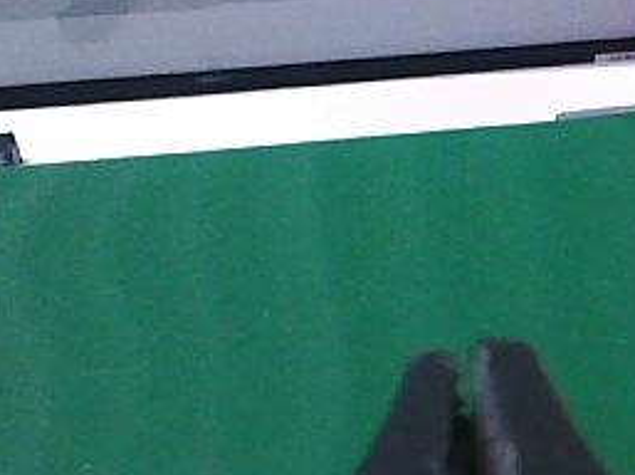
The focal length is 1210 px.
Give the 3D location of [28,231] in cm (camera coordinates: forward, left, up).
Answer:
(35.8, 8.1, 0.2)

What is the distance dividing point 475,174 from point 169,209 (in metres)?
0.09

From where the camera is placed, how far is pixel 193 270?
1.082 feet

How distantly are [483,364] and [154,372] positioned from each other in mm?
197

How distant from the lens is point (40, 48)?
0.58m

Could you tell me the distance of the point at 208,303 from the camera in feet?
1.04

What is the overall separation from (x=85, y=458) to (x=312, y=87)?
1.008ft

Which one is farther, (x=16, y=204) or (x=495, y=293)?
(x=16, y=204)

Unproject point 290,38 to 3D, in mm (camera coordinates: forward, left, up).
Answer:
(561, 13, 92)

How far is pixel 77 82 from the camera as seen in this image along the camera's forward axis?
0.59 m

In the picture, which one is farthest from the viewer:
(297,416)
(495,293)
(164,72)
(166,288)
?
(164,72)

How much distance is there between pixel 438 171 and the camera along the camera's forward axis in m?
0.35

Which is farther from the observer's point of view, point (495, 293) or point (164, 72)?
point (164, 72)

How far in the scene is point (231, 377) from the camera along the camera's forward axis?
29.2 cm

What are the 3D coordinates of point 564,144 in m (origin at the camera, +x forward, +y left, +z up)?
(0.352, -0.072, 0.027)

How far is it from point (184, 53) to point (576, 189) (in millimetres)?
284

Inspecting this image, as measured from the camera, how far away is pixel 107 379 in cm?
29.8

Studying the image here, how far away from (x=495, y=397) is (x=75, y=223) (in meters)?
0.27

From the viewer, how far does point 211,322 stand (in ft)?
1.02

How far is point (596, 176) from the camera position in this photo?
0.34 meters

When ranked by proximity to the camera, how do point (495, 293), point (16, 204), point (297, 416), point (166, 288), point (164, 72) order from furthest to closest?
point (164, 72) > point (16, 204) > point (166, 288) > point (495, 293) > point (297, 416)

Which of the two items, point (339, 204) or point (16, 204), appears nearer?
point (339, 204)
